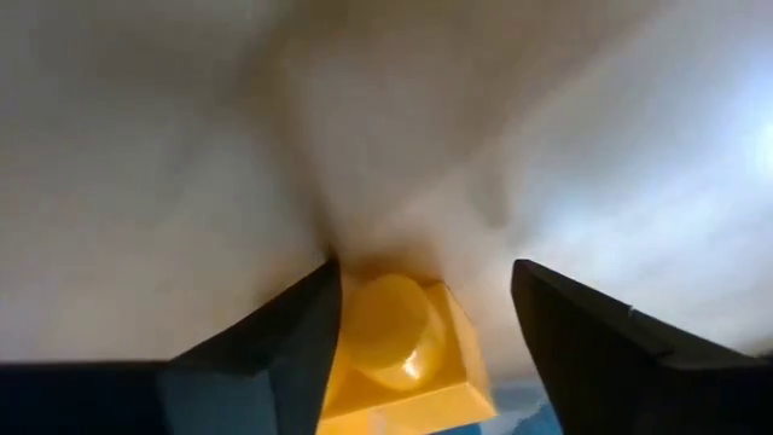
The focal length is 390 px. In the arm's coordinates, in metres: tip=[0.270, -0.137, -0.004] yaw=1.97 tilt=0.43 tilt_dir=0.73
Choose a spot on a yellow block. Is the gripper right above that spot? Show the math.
Yellow block: pixel (399, 344)
Going straight down, the gripper lands at: (423, 284)
Error right in the picture ≈ -0.010 m
Error up in the picture ≈ 0.004 m
Picture right, in the arm's axes = (cos(yaw), sin(yaw)) = (cos(1.97), sin(1.97)) = (-0.389, 0.921)
Picture up, in the arm's axes = (-sin(yaw), cos(yaw)) = (-0.921, -0.389)
Move = error right * picture right + error up * picture up = -0.010 * (-0.389, 0.921) + 0.004 * (-0.921, -0.389) = (0.000, -0.011) m
Target = tip + move = (0.270, -0.137) + (0.000, -0.011) = (0.270, -0.148) m
Length of the move = sqrt(0.000^2 + (-0.011)^2) = 0.011 m
Lined up (within 0.02 m)? 0.011 < 0.02, so yes
